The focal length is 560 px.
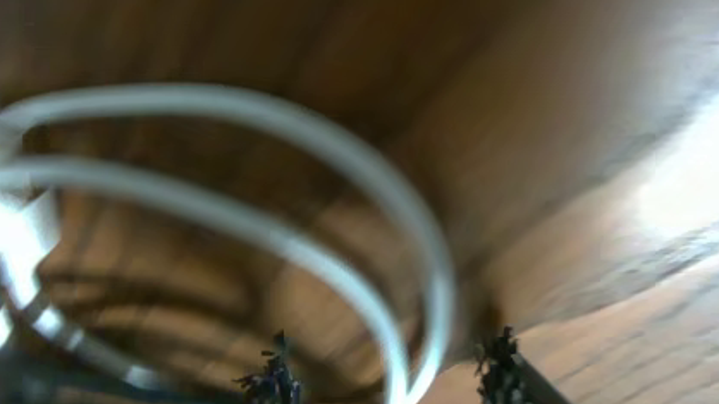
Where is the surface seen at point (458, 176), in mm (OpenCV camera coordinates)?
(14, -4, 79)

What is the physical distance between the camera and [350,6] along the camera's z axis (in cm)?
6.7

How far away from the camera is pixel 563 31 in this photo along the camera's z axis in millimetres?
64

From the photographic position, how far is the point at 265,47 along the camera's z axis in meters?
0.073

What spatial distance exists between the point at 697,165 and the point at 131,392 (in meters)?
0.111

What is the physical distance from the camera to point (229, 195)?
90 mm

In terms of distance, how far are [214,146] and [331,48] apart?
0.083ft

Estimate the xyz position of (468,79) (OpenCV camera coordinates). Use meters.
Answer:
(0.014, -0.015, 0.069)

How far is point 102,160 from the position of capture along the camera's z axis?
9.1cm

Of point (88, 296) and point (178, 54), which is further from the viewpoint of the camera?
point (88, 296)

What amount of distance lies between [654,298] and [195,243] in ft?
0.249

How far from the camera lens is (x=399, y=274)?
0.304 feet

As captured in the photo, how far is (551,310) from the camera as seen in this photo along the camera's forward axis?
0.091 m

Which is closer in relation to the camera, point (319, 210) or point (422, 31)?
point (422, 31)

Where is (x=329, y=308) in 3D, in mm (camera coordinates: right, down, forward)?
(-5, 19, 102)

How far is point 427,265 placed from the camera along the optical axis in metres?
0.090

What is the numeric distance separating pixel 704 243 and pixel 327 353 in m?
0.068

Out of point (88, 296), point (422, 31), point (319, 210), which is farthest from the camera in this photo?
point (88, 296)

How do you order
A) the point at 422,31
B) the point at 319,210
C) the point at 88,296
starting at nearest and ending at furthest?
the point at 422,31 → the point at 319,210 → the point at 88,296

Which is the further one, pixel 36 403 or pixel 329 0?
pixel 36 403

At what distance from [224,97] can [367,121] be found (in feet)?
0.067

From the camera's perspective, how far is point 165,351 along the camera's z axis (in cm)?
12.1
